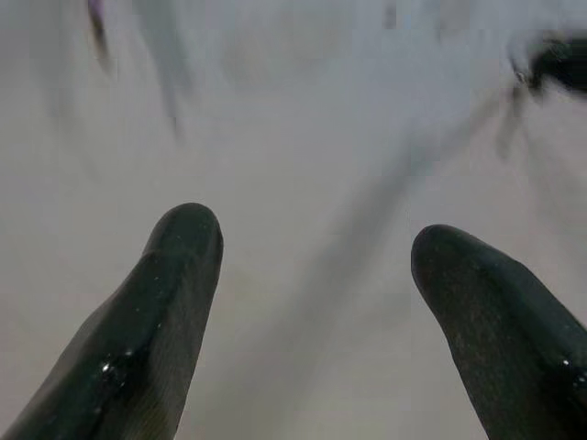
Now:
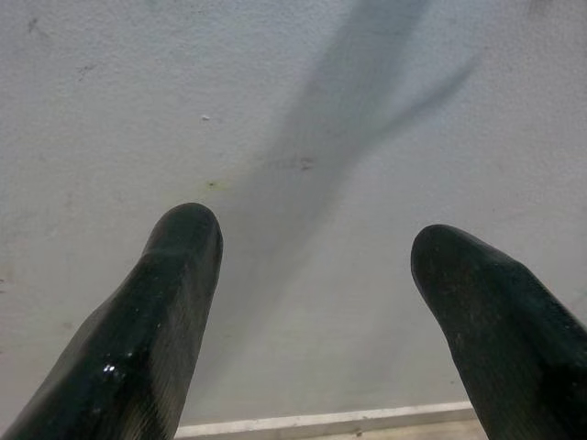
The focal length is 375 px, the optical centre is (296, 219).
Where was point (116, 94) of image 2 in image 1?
hidden
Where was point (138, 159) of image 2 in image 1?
hidden
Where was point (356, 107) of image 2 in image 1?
[386, 225]
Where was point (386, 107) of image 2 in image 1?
[415, 222]
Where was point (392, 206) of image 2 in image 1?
hidden
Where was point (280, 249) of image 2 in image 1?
[328, 358]
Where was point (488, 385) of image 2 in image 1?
on the gripper
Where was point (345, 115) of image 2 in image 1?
[376, 233]
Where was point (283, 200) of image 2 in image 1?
[327, 311]
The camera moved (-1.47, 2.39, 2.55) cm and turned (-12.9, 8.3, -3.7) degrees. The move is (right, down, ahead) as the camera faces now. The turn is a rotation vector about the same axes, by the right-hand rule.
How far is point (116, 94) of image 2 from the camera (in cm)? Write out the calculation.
In image 1: hidden, so can't triangulate
Depth ≈ 24.9 cm
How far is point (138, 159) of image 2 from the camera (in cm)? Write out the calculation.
In image 1: hidden, so can't triangulate
Depth ≈ 28.5 cm
